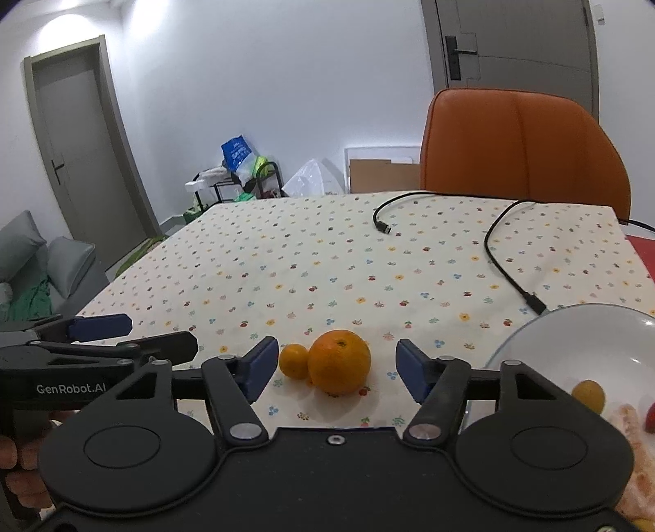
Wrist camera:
Which of these is closer to the viewer: the white bowl at <590, 327> or the spot at pixel <215, 86>?
The white bowl at <590, 327>.
So how far away from us is the small mandarin at <294, 360> in this picture?
199 mm.
Distance from the small mandarin at <294, 360> to the spot at pixel <84, 353>?
133 mm.
What's the z-distance of the spot at pixel <554, 258> from the camera?
257 mm.
Determine whether the spot at pixel <206, 156> is positioned farther from the camera than the spot at pixel <502, 282>.
Yep.
what depth is the spot at pixel <84, 353> at
103 mm.
Measure the white bowl at <590, 327> to the spot at pixel <215, 86>, straight line.
2196 mm.
Find the distance between the spot at pixel <206, 156> and the spot at pixel <554, 258>.
2294 mm.
